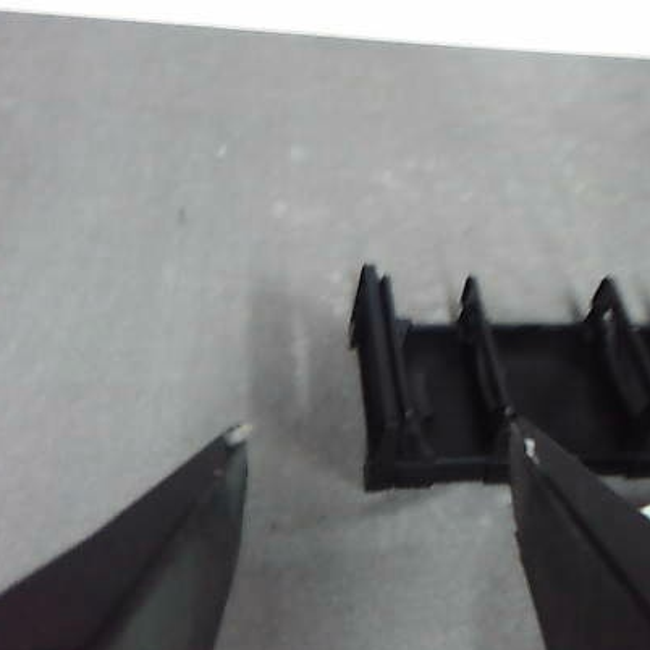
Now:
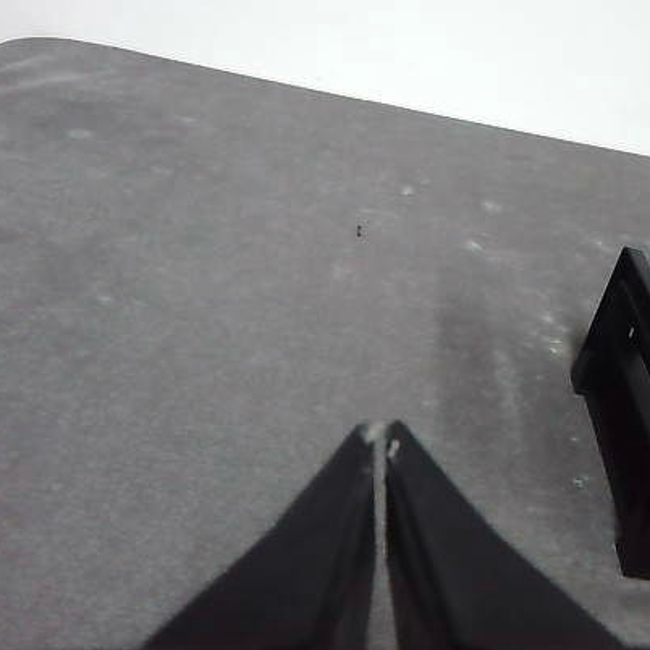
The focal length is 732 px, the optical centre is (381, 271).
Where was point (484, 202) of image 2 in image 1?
[291, 150]
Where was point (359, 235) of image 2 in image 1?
[182, 220]
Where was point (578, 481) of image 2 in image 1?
[344, 426]
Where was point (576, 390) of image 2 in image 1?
[349, 346]
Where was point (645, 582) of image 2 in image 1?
[378, 493]
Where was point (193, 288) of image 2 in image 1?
[52, 318]
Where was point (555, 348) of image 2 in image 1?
[339, 308]
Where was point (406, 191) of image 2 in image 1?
[221, 152]
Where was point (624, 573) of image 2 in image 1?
[366, 490]
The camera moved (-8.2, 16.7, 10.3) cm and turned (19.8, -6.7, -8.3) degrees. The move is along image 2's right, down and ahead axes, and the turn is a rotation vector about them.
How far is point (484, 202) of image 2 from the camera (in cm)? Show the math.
Same point in image 1: (291, 150)
Lens distortion: small
Corrected for the turn = (291, 150) rotated by (-19.8, 6.7, 8.3) degrees = (377, 399)
Parallax in y = 399 − 202 = 197 px
Pixels from centre = 399 − 271 = 128 px
Depth = (focal length × move down − pixels from centre × move ahead) ÷ parallax = (732 × 16.7 − 128 × 10.3) ÷ 197 = (12224.4 − 1318.4) ÷ 197 = 10906 ÷ 197 = 55.4 cm
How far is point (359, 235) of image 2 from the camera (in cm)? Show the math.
Same point in image 1: (182, 220)
Lens distortion: small
Corrected for the turn = (182, 220) rotated by (-19.8, 6.7, 8.3) degrees = (258, 453)
Parallax in y = 453 − 235 = 218 px
Pixels from centre = 453 − 271 = 182 px
Depth = (focal length × move down − pixels from centre × move ahead) ÷ parallax = (732 × 16.7 − 182 × 10.3) ÷ 218 = (12224.4 − 1874.6) ÷ 218 = 10349.8 ÷ 218 = 47.5 cm
